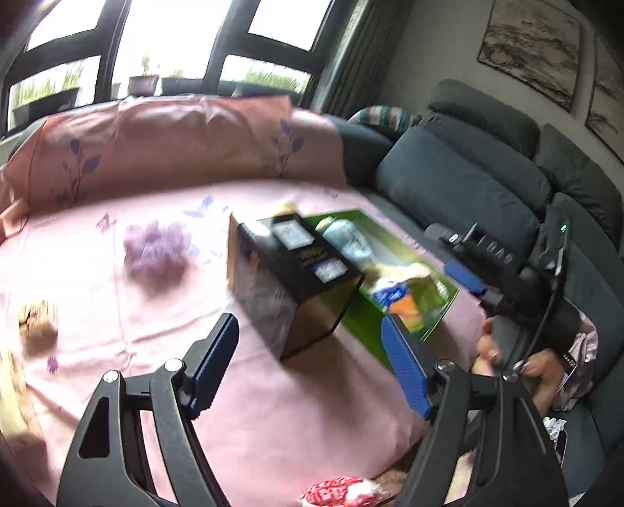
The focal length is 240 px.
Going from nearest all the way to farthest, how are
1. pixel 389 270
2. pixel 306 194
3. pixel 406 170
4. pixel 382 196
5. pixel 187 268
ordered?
pixel 187 268
pixel 389 270
pixel 306 194
pixel 406 170
pixel 382 196

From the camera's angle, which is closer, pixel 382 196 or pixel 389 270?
pixel 389 270

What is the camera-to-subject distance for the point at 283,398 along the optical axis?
0.231m

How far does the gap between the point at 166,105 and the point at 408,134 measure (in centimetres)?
90.5

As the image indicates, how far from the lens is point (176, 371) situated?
6.9 cm

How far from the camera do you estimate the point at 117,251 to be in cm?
30.0

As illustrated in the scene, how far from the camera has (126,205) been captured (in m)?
0.388

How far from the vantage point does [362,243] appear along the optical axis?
402 millimetres

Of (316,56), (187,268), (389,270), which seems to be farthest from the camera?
(316,56)

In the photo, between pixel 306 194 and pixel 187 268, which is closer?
pixel 187 268

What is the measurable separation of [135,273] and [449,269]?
1.419ft

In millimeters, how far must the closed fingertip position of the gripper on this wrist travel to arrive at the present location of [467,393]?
90

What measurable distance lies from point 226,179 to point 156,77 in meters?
0.925

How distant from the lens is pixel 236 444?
0.174 metres

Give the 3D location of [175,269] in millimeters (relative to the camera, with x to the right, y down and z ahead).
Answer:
(-209, 21, 324)

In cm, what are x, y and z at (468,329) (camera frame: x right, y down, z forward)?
(34.3, 16.3, 42.6)

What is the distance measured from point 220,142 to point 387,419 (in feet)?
2.230

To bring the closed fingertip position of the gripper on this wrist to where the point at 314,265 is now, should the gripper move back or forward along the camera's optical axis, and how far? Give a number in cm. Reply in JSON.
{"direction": "forward", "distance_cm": 10.1}

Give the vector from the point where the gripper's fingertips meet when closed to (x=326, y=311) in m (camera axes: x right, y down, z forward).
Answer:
(0.014, 0.023, 0.112)

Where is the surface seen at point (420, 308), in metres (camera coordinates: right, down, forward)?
(0.175, 0.086, 0.355)

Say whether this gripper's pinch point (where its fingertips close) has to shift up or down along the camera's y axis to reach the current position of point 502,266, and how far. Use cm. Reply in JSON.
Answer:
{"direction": "up", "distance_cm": 2.7}

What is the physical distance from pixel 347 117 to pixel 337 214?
109.1 centimetres

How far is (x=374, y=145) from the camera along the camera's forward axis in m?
0.903

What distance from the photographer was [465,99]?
749mm

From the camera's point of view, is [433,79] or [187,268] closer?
[187,268]

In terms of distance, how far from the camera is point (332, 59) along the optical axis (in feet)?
3.531

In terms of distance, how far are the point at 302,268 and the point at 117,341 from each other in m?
0.249
